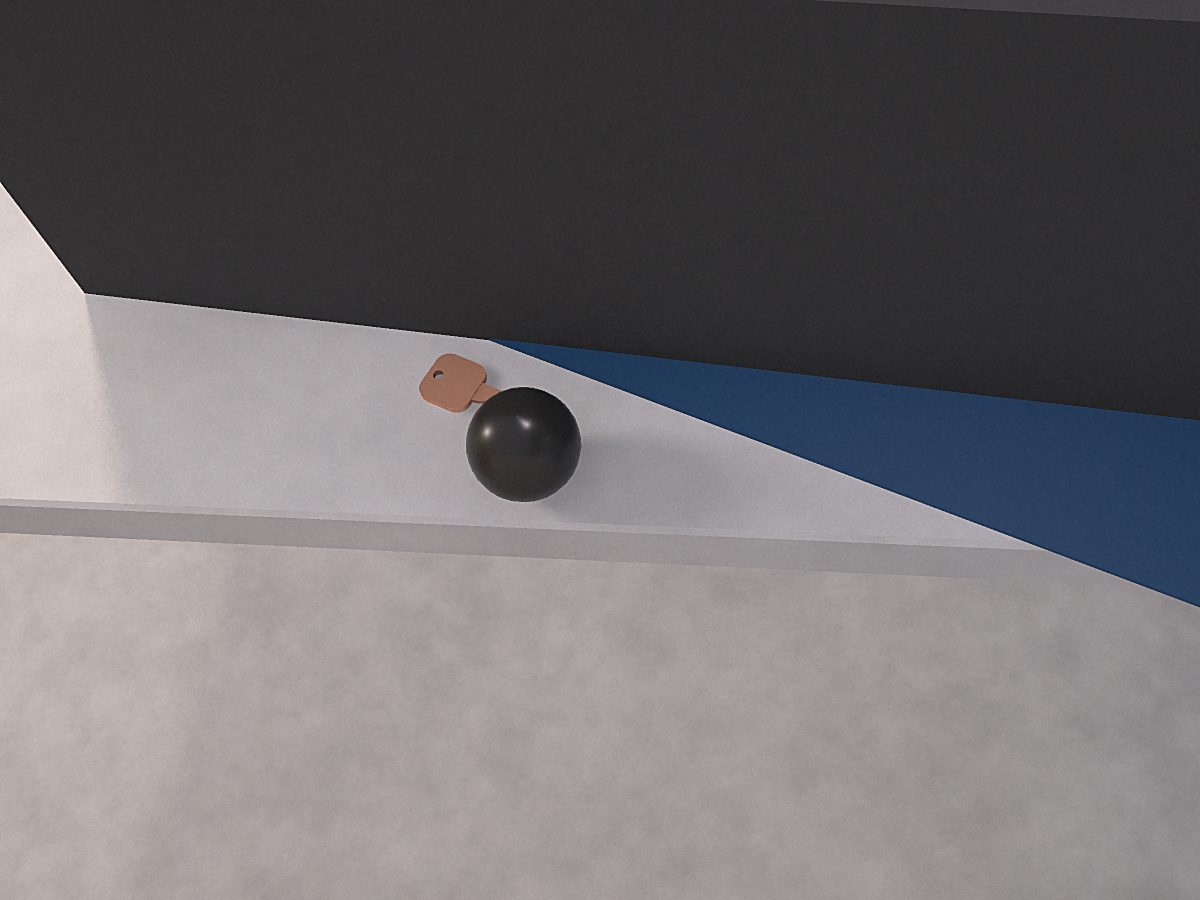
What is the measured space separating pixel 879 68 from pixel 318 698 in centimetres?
92.3

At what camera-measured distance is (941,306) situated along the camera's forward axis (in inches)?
16.04

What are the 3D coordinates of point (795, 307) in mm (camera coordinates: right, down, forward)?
(66, -48, 424)

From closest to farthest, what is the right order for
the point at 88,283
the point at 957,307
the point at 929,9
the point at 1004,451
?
the point at 929,9
the point at 957,307
the point at 1004,451
the point at 88,283

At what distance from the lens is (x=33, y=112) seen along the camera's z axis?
1.381ft

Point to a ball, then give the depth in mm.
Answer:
(523, 444), 415 mm

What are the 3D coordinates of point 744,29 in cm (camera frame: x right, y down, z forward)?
(3.8, -10.9, 32.7)

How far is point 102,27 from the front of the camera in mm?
378

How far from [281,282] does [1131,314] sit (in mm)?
301

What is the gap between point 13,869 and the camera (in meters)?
1.081

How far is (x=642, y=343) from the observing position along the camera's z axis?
1.519ft

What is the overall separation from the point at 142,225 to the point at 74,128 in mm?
50

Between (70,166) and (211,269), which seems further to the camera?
(211,269)

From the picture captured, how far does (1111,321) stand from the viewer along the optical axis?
0.396 m

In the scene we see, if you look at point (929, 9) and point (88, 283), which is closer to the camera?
point (929, 9)

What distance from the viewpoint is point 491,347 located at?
482 mm

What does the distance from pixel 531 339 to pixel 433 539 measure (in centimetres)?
8.4

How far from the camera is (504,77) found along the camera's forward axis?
1.181 ft
